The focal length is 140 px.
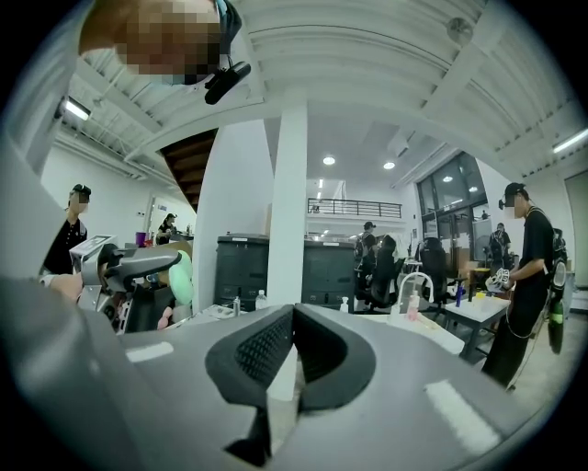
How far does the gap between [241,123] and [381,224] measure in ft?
21.642

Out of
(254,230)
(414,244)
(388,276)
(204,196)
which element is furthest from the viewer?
(414,244)

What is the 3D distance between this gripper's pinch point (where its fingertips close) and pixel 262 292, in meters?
0.737

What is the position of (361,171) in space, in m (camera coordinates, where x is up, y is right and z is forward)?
(2.879, 3.095, 5.724)

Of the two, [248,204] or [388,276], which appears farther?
[248,204]

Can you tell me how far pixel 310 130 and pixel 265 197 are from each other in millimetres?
3065

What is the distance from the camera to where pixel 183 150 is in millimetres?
1637

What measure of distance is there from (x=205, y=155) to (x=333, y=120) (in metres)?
3.806

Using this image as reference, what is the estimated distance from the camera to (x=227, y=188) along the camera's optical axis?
60.29 inches

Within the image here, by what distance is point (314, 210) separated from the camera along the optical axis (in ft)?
21.859

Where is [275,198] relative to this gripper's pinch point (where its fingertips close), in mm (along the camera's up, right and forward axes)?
(286, -118, 775)

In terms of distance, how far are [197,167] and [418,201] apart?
7894mm

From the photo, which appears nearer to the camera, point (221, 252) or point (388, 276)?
point (221, 252)

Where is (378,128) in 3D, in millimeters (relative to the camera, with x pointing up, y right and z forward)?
(3366, 2693, 3378)

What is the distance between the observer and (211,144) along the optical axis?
164.7 centimetres

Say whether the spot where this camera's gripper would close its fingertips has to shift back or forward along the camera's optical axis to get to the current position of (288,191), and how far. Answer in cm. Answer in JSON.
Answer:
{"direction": "forward", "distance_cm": 77.0}

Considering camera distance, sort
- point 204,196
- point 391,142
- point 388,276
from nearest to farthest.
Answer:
1. point 204,196
2. point 388,276
3. point 391,142

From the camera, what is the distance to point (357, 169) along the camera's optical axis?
5659 millimetres

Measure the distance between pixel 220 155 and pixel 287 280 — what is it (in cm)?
145.9

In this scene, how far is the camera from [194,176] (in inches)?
81.23

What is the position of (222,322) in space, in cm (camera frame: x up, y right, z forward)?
(-5.5, -4.4, 7.2)

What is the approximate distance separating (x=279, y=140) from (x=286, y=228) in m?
0.681

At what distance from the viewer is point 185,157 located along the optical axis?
1.840 metres

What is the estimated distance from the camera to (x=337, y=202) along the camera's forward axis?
660.0 cm

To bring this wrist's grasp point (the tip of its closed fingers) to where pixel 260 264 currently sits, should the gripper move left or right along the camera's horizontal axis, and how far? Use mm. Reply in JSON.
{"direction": "left", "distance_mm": 278}

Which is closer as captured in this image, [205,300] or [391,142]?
[205,300]

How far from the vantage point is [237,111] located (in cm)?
111.9
